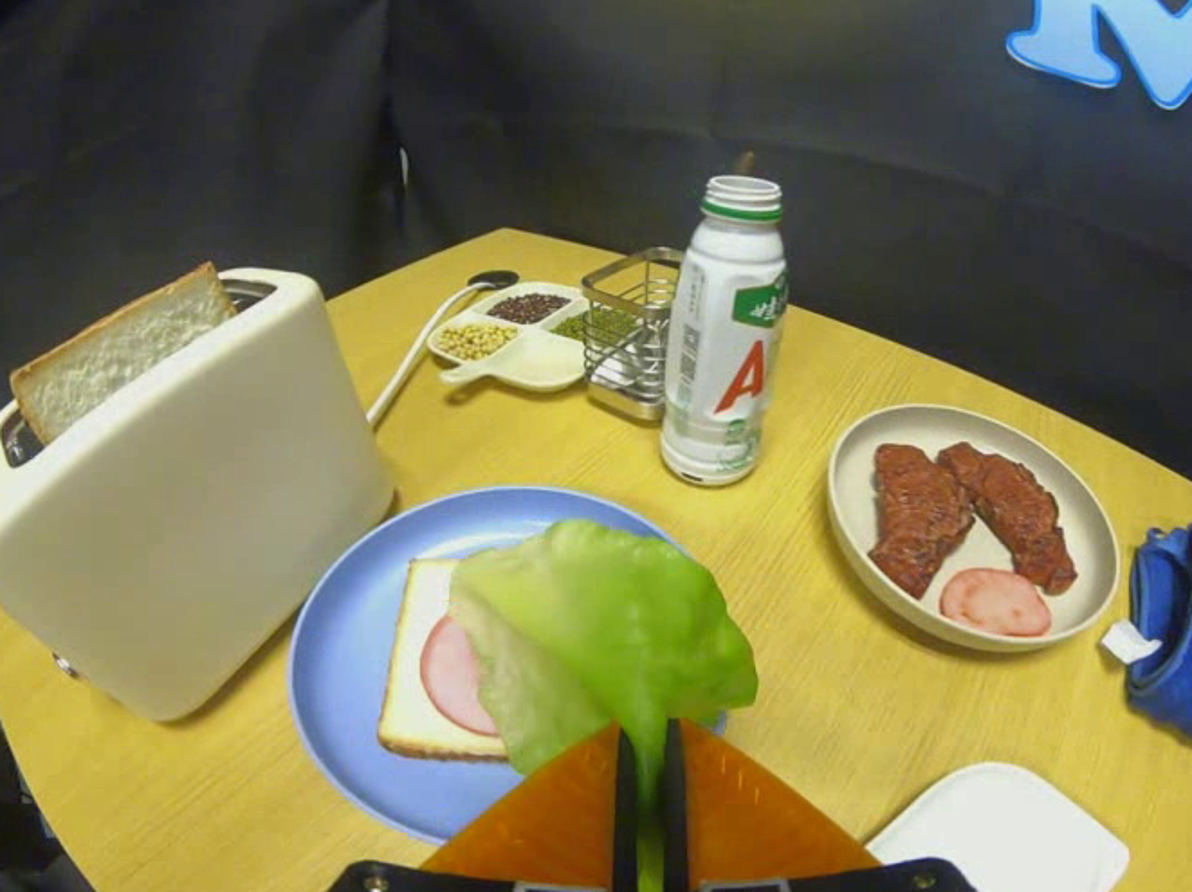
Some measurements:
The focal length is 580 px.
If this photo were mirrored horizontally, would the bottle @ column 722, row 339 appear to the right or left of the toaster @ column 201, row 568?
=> left
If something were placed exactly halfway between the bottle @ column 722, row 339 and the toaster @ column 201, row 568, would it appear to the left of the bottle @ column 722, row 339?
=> yes
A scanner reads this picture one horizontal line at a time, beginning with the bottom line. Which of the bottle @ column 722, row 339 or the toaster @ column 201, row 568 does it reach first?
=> the toaster
